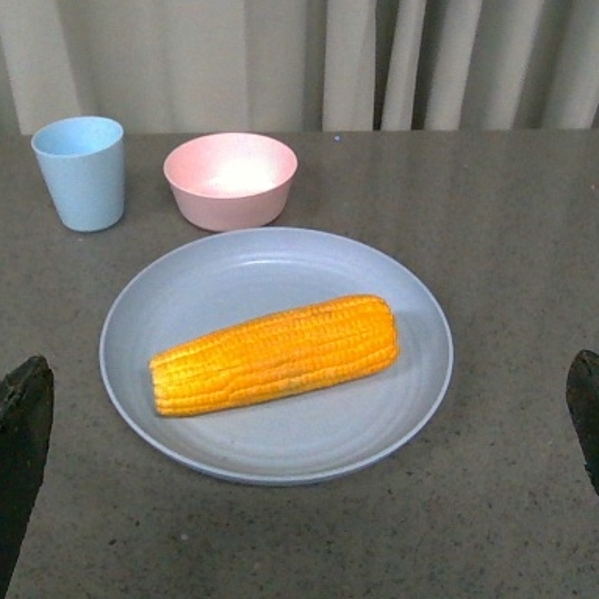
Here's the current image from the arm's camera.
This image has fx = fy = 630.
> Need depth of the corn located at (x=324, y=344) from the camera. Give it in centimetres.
37.1
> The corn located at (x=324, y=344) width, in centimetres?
4.8
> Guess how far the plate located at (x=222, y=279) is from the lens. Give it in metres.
0.478
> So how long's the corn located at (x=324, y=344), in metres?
0.148
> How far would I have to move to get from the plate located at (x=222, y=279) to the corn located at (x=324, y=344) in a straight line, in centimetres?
13.0
